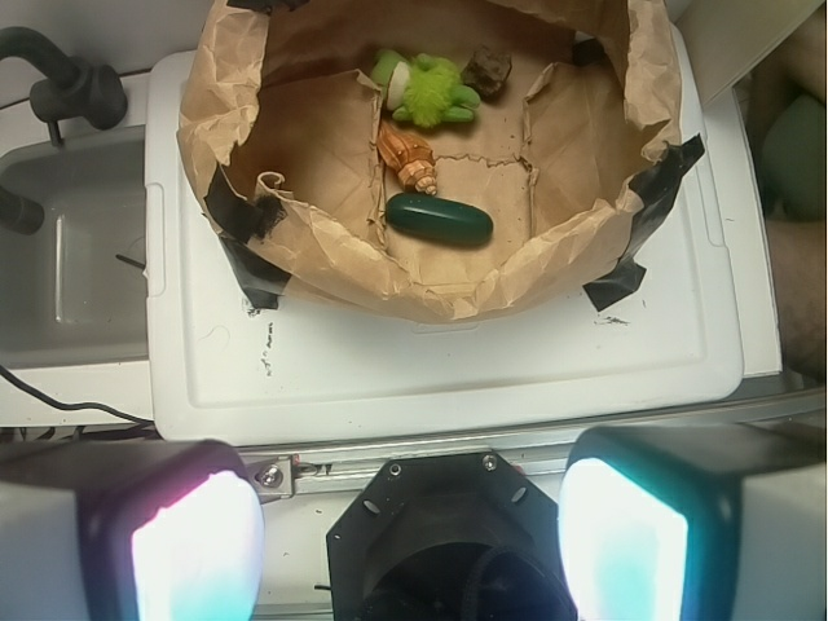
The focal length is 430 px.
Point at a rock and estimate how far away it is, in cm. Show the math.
Location: (488, 69)
Edges: (477, 90), (496, 52)
Size in pixels = √((496 - 477)² + (90 - 52)²) = 42 px
Real size ≈ 2.7 cm
Distance = focal length × real size / size in pixels = 430 × 2.7 / 42 = 27.6 cm
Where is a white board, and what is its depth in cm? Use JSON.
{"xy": [452, 370], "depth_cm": 28.5}
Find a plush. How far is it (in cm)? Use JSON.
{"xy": [427, 88], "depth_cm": 27.5}
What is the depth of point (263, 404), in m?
0.288
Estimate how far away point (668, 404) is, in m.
0.280
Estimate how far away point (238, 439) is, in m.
0.287
